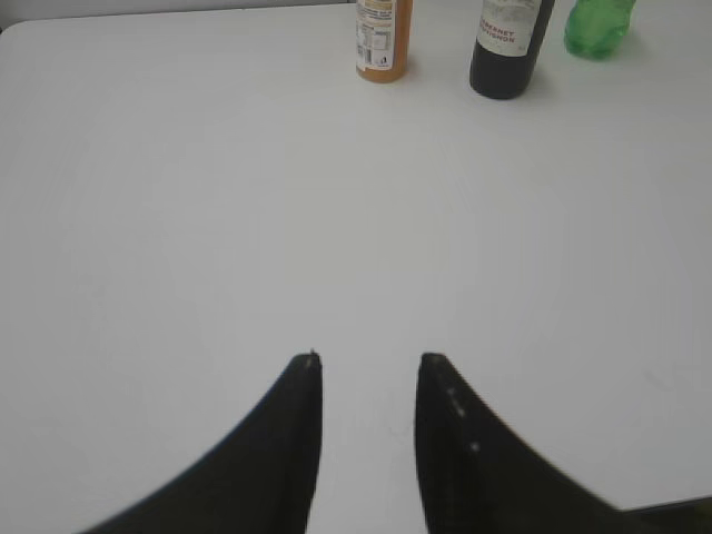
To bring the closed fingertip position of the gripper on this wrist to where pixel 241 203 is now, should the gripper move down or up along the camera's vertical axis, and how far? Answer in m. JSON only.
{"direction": "up", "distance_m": 0.067}

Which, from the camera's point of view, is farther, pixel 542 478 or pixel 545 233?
pixel 545 233

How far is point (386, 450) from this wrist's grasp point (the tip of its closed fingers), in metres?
0.181

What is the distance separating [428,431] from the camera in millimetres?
101

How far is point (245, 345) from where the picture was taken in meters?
0.319

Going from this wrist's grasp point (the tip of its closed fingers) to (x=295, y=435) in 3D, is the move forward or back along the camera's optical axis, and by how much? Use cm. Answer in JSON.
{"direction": "back", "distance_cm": 3.5}

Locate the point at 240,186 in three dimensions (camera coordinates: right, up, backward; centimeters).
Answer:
(-8.7, 4.8, -39.9)

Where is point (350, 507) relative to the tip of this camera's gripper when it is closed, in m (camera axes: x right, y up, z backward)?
(-0.006, -0.092, -0.148)

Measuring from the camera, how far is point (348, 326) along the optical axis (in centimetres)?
33.1

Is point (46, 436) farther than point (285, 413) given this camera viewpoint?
Yes

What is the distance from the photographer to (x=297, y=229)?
37.7cm

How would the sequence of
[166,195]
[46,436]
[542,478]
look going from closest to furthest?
[542,478], [46,436], [166,195]

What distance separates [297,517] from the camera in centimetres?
8.8

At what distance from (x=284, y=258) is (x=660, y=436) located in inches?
9.47

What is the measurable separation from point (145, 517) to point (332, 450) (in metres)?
0.234

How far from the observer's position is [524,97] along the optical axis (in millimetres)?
492

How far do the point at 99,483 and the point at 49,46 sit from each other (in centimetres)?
40.2

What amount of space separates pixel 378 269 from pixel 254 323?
0.088 metres

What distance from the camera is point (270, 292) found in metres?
0.343

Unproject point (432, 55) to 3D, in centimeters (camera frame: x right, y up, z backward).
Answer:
(7.0, 18.9, -52.7)

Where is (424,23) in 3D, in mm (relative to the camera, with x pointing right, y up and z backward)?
(67, 233, -562)

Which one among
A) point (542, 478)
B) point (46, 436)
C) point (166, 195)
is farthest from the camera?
point (166, 195)

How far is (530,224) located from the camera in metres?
0.393

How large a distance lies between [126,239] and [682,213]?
0.397 metres

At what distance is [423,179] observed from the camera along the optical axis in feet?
1.367

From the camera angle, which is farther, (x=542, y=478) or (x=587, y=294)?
(x=587, y=294)

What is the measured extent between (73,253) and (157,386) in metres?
0.114
